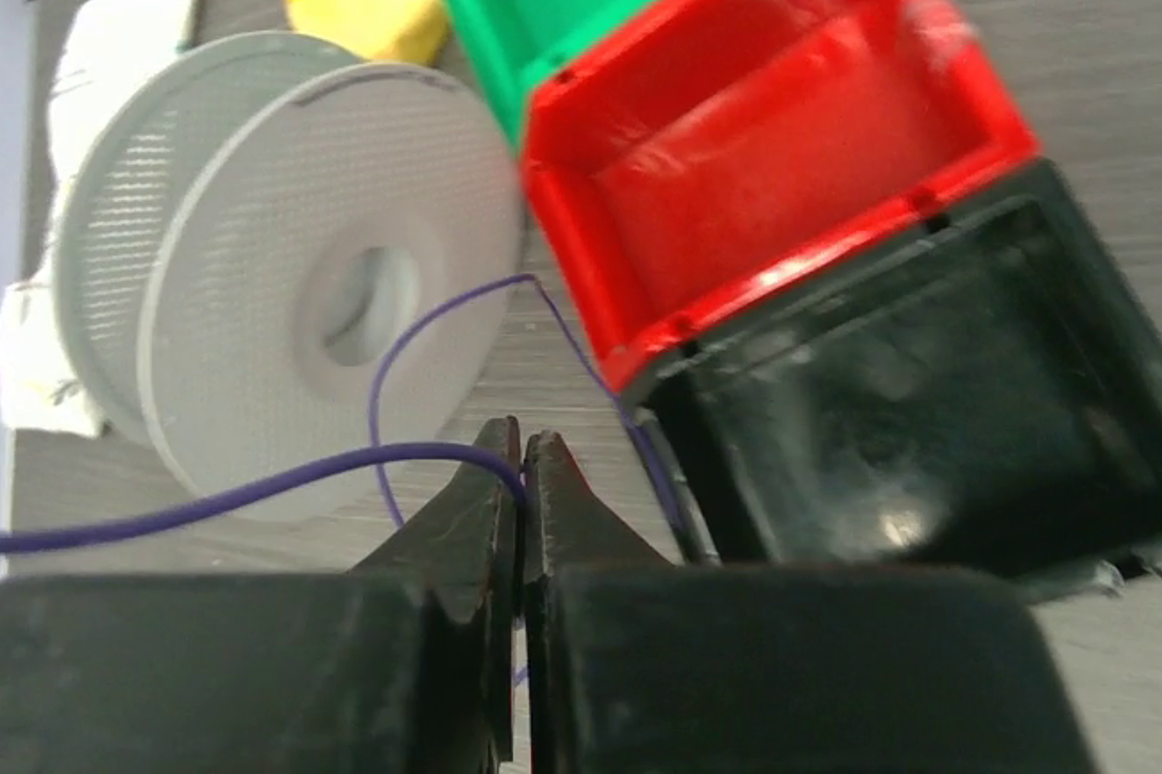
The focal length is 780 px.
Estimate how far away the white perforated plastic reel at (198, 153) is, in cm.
30.4
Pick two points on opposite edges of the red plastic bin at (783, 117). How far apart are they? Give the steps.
Actual span ≈ 17.9 cm
Edges: (547, 236), (956, 9)
Span in the image = √((956 − 547)² + (236 − 9)²) = 468 px
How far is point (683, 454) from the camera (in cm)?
32.4
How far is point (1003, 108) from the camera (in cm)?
23.4
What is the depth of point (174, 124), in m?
0.29
